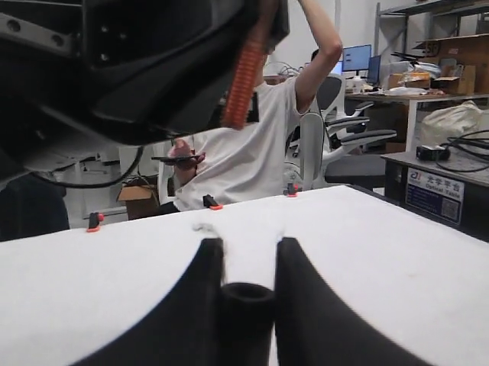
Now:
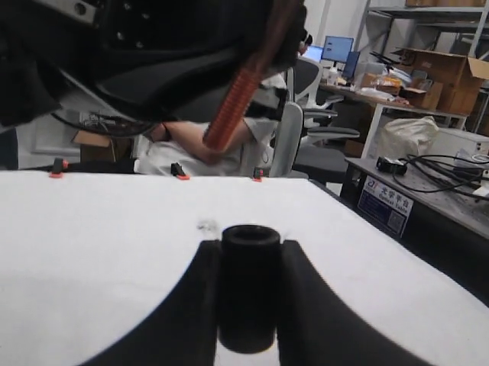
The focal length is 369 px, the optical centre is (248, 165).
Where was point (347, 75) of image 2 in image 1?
[372, 81]
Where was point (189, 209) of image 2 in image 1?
[223, 235]
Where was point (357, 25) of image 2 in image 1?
[372, 32]
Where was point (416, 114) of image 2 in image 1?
[454, 102]
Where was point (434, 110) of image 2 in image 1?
[472, 93]
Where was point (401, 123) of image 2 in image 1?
[440, 114]
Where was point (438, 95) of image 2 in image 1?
[473, 78]
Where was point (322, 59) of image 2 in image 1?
[343, 71]
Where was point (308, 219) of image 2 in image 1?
[350, 224]
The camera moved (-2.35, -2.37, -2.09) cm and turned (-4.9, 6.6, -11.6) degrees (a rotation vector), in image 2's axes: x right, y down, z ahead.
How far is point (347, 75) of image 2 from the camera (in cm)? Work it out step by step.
In image 1: (372, 81)
Lens distortion: small
Without the rotation = (372, 81) rotated by (4.9, -6.6, 11.6) degrees = (346, 73)
Shift in y = 73 - 75 = -2 px, too small to triangulate
Depth by eye ≈ 389.8 cm
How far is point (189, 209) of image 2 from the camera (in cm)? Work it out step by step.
In image 1: (223, 235)
Lens distortion: small
Without the rotation = (223, 235) rotated by (4.9, -6.6, 11.6) degrees = (170, 193)
Shift in x = 170 - 189 = -19 px
Pixels from centre = 170 - 248 = -78 px
Depth = (focal length × move right - pixels from centre × move ahead) / shift = (369 × (-2.35) - (-78) × (-2.09)) / (-19) = (-867.15 - 163.02) / (-19) = -1030.17 / (-19) = 54.2 cm
